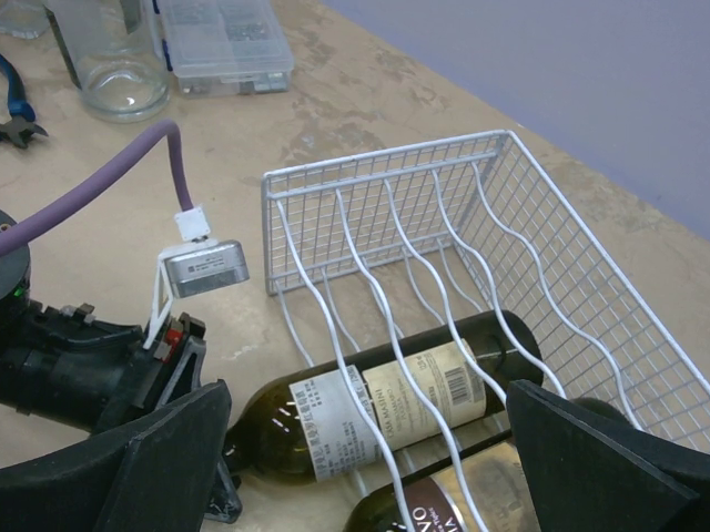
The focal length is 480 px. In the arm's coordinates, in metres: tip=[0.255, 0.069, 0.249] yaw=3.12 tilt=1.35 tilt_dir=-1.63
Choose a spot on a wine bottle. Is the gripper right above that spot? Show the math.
Wine bottle: at (300, 437)
Where the gripper would land: (313, 516)
Error right in the image ≈ -0.016 m
Error up in the image ≈ 0.036 m
Image right, in the arm's axes = (cos(yaw), sin(yaw)) = (cos(3.12), sin(3.12)) = (-1.000, 0.022)
Image up, in the arm's axes = (-sin(yaw), cos(yaw)) = (-0.022, -1.000)
Move = error right × image right + error up × image up = -0.016 × (-1.000, 0.022) + 0.036 × (-0.022, -1.000) = (0.015, -0.036) m
New position = tip + move = (0.255, 0.069) + (0.015, -0.036) = (0.270, 0.033) m
Length of the move = √(0.015² + (-0.036)²) = 0.039 m
Lined up (within 0.02 m)? 0.039 ≥ 0.02, so no
